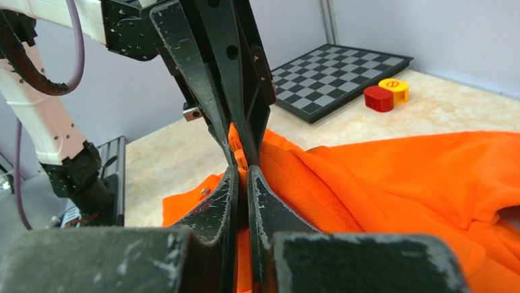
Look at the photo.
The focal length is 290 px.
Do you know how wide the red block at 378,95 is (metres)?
0.053 metres
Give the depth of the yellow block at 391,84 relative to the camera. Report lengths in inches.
23.6 inches
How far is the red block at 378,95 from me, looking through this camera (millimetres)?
582 millimetres
